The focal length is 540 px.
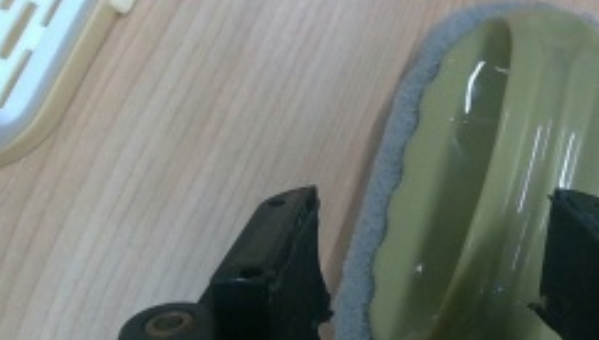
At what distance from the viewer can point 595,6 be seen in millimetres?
180

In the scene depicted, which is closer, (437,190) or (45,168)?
(437,190)

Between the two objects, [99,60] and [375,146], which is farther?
[99,60]

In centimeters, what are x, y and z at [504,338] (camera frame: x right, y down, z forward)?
(5.0, 4.2, 12.3)

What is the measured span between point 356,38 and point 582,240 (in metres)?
0.129

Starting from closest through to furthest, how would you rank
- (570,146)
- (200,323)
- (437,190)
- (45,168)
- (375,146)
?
(200,323) < (570,146) < (437,190) < (375,146) < (45,168)

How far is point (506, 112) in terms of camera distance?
0.404 feet

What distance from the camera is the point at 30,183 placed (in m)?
0.207

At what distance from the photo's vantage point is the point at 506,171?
0.403ft

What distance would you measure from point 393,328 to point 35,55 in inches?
6.01

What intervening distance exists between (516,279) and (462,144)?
1.63 inches

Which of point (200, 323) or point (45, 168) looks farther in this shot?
point (45, 168)

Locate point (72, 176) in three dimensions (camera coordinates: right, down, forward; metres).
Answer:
(-0.079, 0.003, 0.204)

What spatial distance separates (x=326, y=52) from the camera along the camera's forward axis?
7.74 inches

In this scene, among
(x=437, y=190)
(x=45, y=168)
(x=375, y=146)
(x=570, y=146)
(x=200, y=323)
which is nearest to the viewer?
(x=200, y=323)

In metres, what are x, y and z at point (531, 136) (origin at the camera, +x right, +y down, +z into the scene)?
(0.056, -0.008, 0.123)

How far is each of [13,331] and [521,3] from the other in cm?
20.0

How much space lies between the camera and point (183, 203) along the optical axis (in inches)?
7.60

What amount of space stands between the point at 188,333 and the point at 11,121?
15.2 cm

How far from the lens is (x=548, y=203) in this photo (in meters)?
0.126

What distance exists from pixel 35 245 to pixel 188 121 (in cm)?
6.8

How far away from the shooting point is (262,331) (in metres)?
0.076

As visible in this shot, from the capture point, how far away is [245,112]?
0.197 meters
